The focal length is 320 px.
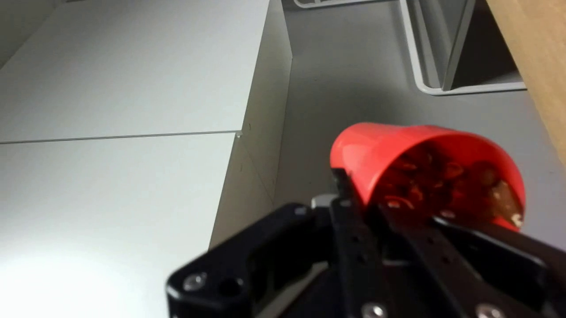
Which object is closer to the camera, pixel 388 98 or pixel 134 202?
pixel 134 202

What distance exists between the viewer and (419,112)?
0.81 metres

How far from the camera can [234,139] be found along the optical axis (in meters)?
0.55

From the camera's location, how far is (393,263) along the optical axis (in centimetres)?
10.1

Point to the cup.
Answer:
(362, 152)

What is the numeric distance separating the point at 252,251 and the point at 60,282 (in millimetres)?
492

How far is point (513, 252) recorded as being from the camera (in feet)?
0.33

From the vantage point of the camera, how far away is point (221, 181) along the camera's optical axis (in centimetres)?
50.1

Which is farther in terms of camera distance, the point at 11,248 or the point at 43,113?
the point at 43,113

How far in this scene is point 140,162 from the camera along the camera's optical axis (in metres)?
0.56

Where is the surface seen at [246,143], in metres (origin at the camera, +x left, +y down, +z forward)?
(0.072, -0.030, 0.591)

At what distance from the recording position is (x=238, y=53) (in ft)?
2.29

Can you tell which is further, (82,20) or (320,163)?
(82,20)

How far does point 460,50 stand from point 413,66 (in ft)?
0.43

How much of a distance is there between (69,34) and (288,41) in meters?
0.61

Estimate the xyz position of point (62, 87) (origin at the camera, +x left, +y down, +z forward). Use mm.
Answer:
(509, -167, 742)

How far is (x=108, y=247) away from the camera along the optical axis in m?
0.47

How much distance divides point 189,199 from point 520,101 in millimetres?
769
